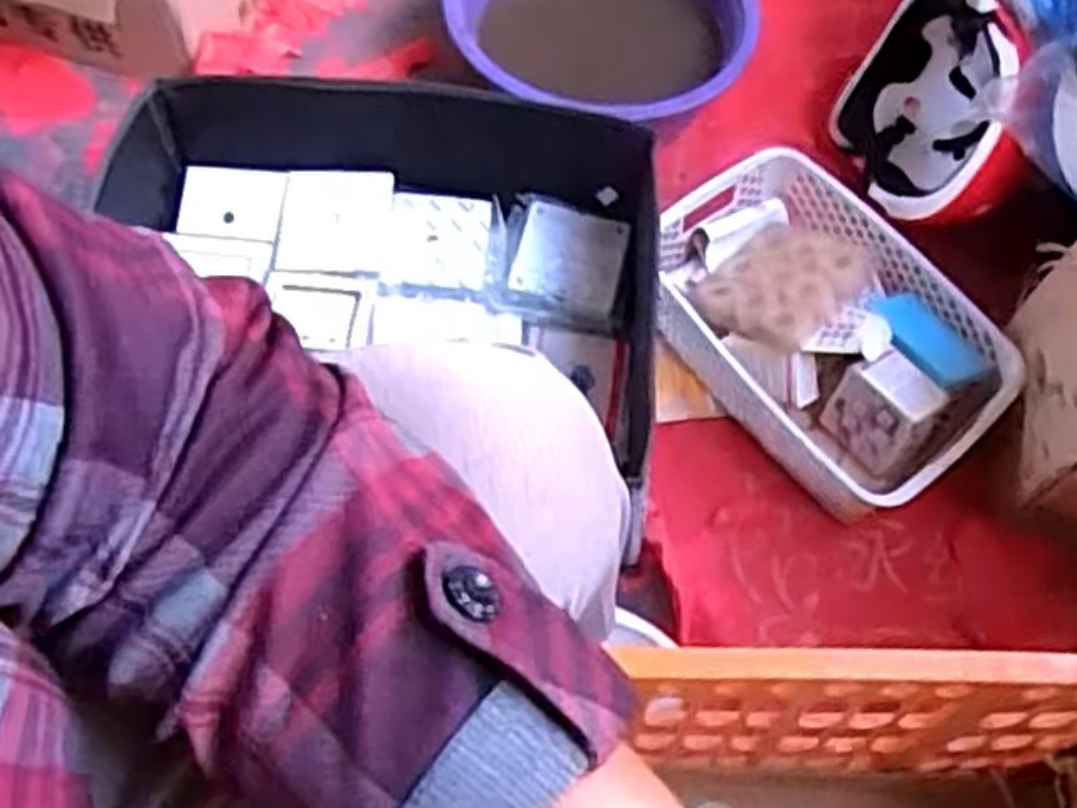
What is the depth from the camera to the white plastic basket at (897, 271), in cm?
88.3
